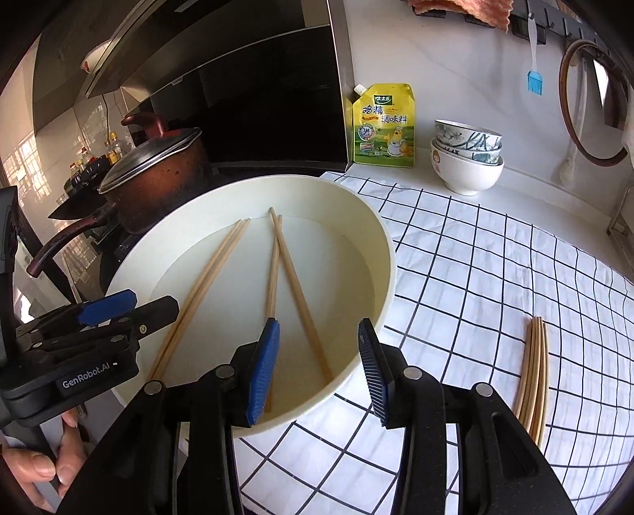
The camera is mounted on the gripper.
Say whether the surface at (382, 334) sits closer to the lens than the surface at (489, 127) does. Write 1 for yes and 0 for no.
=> 1
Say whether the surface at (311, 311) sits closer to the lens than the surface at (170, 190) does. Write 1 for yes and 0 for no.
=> 1
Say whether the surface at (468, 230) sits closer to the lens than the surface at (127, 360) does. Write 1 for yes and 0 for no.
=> 0
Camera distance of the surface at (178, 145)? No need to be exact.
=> Estimated at 0.26 metres.
